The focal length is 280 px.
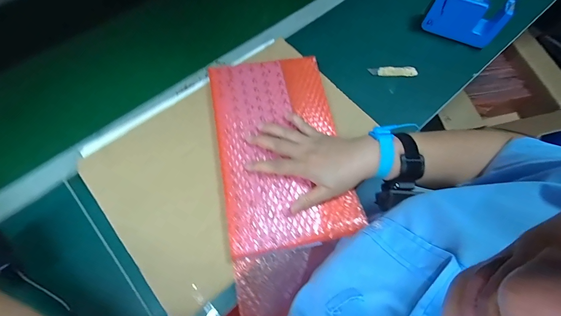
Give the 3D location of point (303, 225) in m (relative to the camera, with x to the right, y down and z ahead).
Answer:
(0.031, 0.091, 0.383)

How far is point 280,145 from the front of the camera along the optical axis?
16.23 inches

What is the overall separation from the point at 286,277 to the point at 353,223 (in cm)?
11.7

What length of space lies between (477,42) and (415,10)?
5.47 inches

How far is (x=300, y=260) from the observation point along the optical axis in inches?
15.38

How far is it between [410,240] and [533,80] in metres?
1.442

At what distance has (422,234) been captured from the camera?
0.902 feet

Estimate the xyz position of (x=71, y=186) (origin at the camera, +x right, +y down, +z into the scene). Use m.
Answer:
(-0.305, 0.041, 0.414)

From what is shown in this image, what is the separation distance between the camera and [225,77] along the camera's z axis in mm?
480

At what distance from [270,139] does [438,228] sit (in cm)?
24.0

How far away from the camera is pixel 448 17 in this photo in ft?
1.757

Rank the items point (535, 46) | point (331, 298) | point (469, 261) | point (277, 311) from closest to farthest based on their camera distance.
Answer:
point (469, 261) < point (331, 298) < point (277, 311) < point (535, 46)

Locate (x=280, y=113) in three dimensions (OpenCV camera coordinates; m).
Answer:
(0.000, -0.071, 0.455)

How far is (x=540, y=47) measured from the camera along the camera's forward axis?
1357 mm

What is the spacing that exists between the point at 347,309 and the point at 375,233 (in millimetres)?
97

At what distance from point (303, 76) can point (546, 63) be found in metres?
1.461

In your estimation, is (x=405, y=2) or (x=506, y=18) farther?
(x=405, y=2)

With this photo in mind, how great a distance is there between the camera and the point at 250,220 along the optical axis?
385 millimetres

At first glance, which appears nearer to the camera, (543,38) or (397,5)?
(397,5)

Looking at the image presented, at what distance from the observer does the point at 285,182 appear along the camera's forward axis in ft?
1.342

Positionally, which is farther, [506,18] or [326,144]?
[506,18]

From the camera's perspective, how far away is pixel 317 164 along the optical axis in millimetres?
390

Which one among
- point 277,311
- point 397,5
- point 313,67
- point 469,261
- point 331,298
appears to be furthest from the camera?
point 397,5
